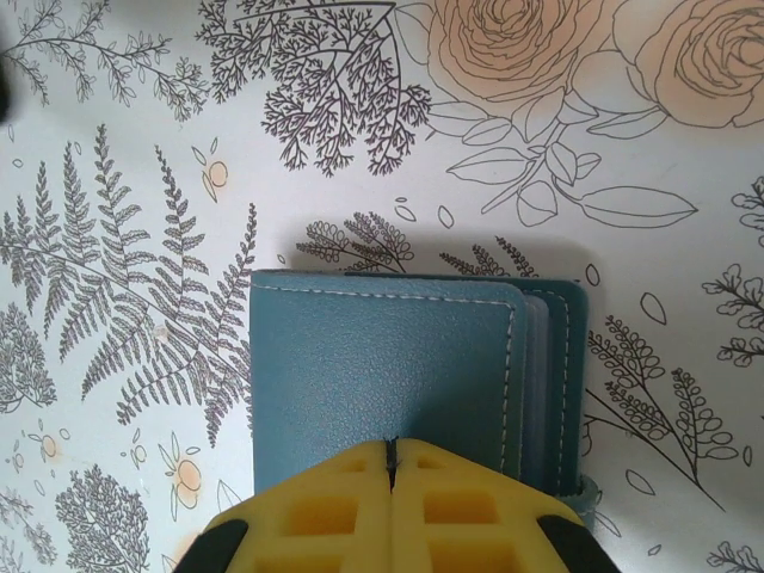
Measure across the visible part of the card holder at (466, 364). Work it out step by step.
True size ~ 7.6 cm
Edges: (251, 386), (582, 397)
Size in pixels = sqrt((582 - 251)**2 + (397 - 386)**2) = 331 px
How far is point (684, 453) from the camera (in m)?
0.093
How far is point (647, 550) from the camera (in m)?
0.097
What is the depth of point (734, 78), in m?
0.084
